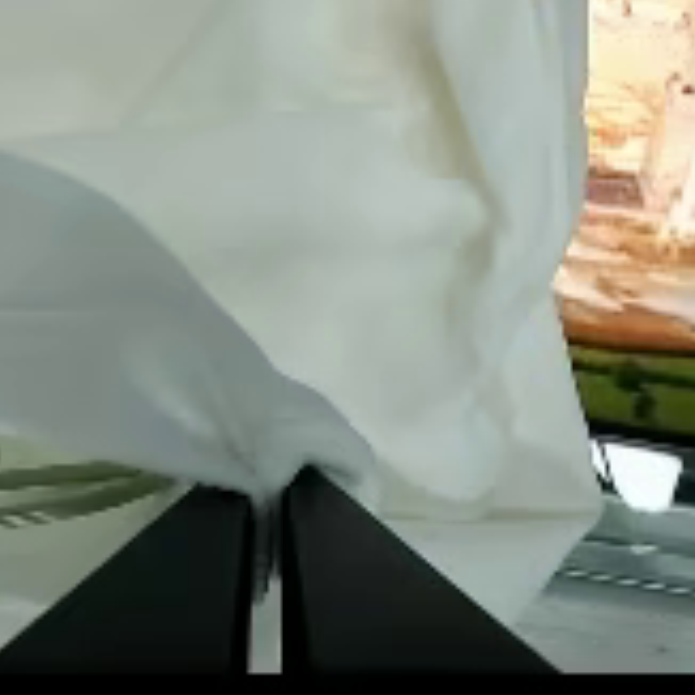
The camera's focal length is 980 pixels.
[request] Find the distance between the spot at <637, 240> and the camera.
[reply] about 327 millimetres
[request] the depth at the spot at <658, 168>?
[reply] about 316 millimetres
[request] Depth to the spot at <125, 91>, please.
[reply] about 305 millimetres
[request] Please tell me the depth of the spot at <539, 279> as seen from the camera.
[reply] about 317 millimetres
